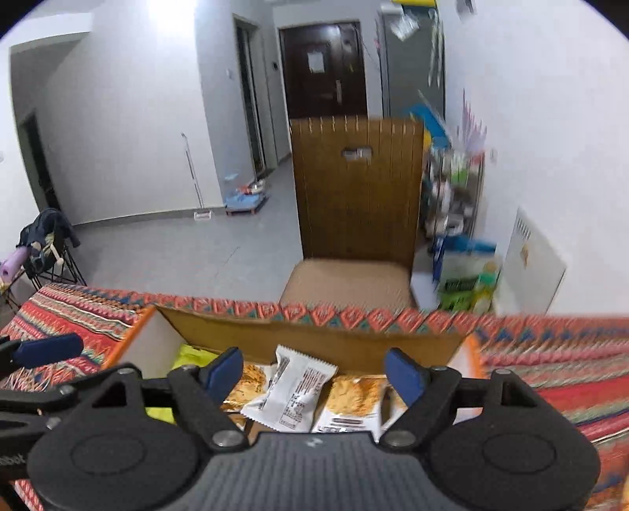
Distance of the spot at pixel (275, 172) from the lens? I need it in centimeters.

roughly 353 centimeters

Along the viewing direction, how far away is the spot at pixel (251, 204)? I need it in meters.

roughly 2.45 meters

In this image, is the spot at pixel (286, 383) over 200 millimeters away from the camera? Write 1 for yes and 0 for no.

1

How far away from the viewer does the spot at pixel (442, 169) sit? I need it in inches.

roughly 57 inches

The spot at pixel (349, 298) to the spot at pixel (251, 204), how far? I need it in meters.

roughly 1.93 meters

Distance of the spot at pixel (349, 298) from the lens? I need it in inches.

roughly 31 inches

